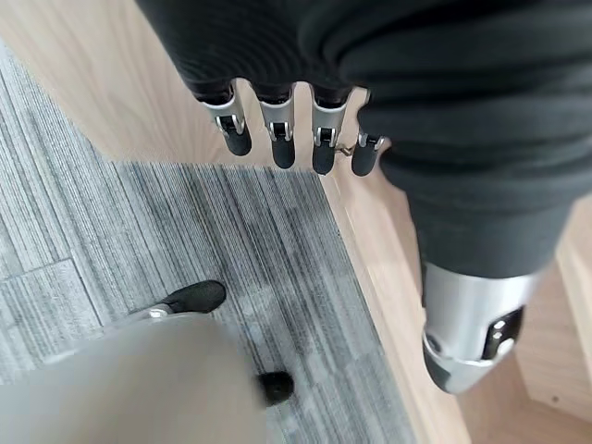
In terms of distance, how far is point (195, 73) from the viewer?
0.078 meters

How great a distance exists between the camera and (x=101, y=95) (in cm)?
30.6

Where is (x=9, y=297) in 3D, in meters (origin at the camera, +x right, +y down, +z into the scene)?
(-0.475, 0.096, 0.468)

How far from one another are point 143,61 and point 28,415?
0.886 ft

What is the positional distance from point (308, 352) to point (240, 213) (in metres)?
0.333

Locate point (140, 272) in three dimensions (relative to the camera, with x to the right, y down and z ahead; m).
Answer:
(-0.297, 0.062, 0.531)

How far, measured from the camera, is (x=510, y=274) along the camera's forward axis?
0.184 ft

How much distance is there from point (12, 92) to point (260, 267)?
0.530 metres

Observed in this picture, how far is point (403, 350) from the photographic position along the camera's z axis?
642 millimetres

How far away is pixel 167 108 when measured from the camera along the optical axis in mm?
344

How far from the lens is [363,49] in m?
0.050

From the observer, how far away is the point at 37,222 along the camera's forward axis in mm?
489

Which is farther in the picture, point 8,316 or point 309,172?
point 309,172

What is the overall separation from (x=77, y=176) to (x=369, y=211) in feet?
1.843

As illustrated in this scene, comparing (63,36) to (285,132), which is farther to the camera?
(63,36)

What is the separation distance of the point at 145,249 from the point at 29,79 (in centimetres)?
35.7

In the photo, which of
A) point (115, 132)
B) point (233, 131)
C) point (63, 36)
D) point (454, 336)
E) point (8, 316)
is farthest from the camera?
point (8, 316)

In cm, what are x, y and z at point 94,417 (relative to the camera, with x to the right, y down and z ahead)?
(-9.7, 8.4, 13.5)

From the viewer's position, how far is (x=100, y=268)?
1.679ft

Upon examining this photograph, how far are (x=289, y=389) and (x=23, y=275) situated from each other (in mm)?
512

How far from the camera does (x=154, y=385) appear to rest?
171 millimetres

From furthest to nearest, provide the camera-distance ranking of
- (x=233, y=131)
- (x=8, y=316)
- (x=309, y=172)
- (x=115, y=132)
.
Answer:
(x=309, y=172)
(x=8, y=316)
(x=115, y=132)
(x=233, y=131)

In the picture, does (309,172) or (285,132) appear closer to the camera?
(285,132)
